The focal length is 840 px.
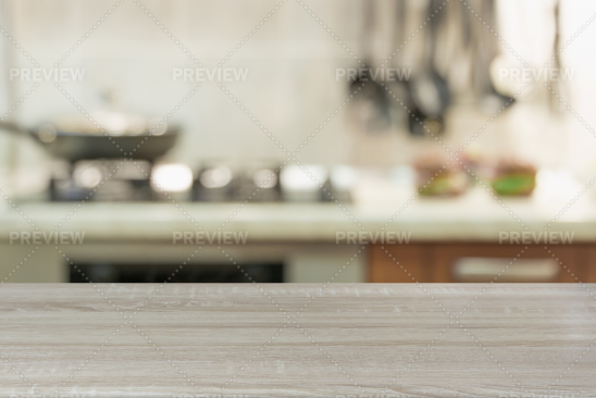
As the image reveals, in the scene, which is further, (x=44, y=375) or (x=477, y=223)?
(x=477, y=223)

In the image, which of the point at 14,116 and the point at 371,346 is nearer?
the point at 371,346

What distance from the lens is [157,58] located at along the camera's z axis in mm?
2388

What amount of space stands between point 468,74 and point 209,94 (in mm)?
736

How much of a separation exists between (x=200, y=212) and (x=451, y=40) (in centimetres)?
91

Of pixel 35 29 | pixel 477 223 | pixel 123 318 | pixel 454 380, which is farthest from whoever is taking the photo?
pixel 35 29

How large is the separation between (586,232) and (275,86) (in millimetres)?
959

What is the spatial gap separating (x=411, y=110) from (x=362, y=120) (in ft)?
0.46

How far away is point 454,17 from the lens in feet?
7.65

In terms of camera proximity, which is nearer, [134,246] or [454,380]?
[454,380]

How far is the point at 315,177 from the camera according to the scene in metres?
2.15

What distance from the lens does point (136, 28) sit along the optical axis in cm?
237

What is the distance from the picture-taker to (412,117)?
7.86 feet

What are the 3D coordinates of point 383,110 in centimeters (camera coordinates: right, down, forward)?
(24, -25, 240)

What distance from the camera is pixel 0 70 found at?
2.39 m

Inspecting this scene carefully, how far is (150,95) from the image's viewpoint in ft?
7.89

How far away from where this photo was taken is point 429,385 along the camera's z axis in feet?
2.19

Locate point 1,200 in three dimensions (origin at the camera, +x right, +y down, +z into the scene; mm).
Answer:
(-704, 4, 2003)

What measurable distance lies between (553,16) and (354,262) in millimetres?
981

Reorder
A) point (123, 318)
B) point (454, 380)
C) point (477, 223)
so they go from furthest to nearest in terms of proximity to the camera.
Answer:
1. point (477, 223)
2. point (123, 318)
3. point (454, 380)

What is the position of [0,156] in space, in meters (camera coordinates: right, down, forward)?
(-0.85, -0.12, 2.40)

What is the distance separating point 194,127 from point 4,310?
5.08 feet

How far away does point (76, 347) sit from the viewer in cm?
77
